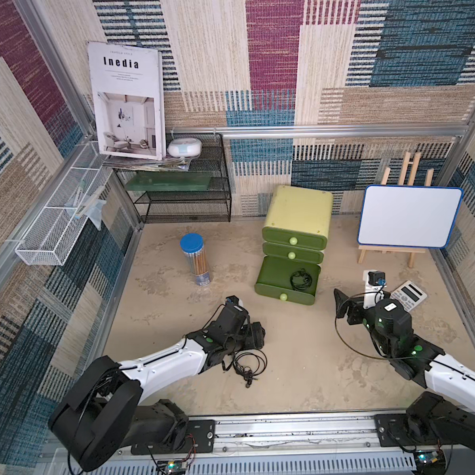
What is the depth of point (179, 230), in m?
1.199
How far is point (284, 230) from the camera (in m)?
0.890
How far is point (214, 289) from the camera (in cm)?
102.8
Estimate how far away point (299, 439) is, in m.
0.748
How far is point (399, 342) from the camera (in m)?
0.615
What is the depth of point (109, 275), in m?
1.067
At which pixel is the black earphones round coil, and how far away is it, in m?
(300, 279), 1.033 m
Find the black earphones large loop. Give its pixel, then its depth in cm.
(292, 276), 103.5 cm
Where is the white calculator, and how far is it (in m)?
(410, 296), 0.983 m
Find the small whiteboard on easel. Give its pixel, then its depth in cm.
(394, 218), 99.6 cm
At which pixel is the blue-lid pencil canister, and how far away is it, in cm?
(192, 244), 88.7 cm
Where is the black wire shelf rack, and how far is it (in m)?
(200, 193), 1.168 m
